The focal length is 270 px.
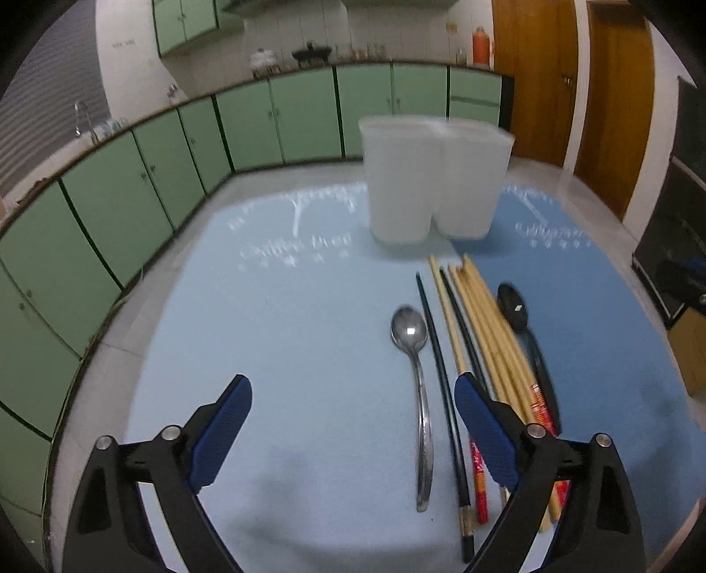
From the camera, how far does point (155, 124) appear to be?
96.2 centimetres

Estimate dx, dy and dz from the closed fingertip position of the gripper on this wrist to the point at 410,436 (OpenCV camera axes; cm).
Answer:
(3.7, 5.2, 2.3)

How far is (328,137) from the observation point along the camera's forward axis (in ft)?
5.438

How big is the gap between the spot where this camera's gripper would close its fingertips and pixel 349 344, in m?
0.074

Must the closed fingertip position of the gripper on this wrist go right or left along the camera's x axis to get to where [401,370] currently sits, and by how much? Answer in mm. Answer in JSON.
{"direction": "right", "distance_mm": 35}

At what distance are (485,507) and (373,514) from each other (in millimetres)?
68

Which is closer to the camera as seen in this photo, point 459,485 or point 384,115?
point 459,485

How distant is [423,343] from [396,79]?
180.3cm

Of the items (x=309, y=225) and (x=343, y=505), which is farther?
(x=309, y=225)

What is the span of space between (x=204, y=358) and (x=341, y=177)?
1654 millimetres

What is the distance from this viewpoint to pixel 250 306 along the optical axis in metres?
0.239

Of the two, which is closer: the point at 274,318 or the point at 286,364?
the point at 286,364

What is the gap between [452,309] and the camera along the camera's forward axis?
22.0cm

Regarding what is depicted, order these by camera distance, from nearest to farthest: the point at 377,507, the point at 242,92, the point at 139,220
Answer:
the point at 377,507 < the point at 139,220 < the point at 242,92

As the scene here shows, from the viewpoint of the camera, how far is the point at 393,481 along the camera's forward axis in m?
0.135

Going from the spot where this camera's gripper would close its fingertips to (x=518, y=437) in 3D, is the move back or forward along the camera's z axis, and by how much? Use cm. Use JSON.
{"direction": "back", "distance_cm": 6.6}

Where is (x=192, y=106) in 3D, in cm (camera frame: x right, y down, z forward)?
(-107.8, -130.0, 122.9)

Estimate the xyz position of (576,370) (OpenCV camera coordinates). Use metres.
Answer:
(0.186, 0.059, 0.163)

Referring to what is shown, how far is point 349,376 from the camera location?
0.612 feet

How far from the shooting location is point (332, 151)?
174.2 cm

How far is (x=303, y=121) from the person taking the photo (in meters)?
1.571

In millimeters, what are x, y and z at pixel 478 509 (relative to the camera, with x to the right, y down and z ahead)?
(75, 126, 112)

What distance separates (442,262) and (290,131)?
6.192 feet

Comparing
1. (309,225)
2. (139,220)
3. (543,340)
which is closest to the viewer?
(543,340)

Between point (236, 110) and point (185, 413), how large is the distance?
212.1 cm

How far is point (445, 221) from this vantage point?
0.904ft

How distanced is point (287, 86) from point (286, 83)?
30mm
